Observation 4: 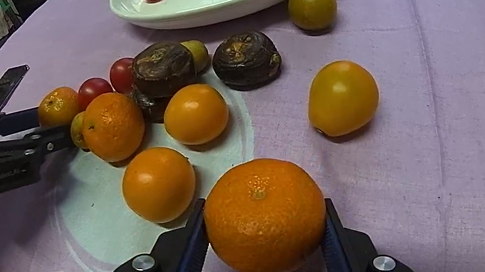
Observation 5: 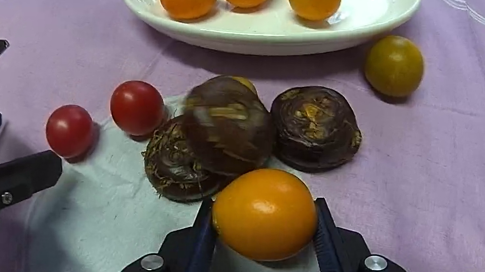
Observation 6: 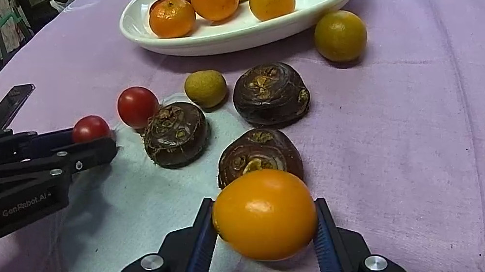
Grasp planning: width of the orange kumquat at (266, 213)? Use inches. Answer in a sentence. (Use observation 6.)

It measures about 1.4 inches.

